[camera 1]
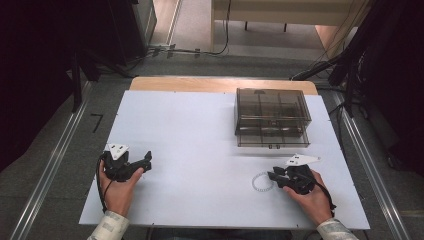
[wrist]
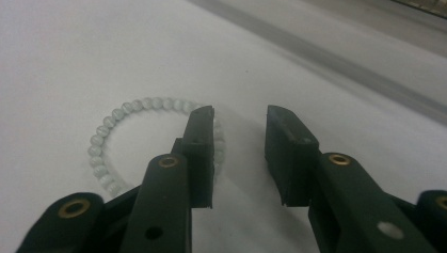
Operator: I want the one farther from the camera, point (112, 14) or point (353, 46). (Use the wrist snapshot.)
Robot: Of point (112, 14) and point (353, 46), the more remote from the camera is point (112, 14).
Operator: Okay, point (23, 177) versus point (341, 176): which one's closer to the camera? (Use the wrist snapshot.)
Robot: Between point (23, 177) and point (341, 176), the one that comes first in depth is point (341, 176).
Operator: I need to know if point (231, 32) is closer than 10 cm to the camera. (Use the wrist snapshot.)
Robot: No.
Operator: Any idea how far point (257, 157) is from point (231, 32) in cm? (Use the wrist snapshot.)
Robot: A straight line from point (257, 157) to point (231, 32) would be 7.9 cm long.
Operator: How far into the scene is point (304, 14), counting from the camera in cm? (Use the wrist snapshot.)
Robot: From the lens, point (304, 14) is about 14.1 cm away.
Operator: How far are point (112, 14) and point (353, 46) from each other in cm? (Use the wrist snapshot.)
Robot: In the real scene, point (112, 14) and point (353, 46) are separated by 15.4 cm, point to point.
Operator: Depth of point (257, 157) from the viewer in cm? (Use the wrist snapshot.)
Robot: The picture puts point (257, 157) at a depth of 10.9 cm.
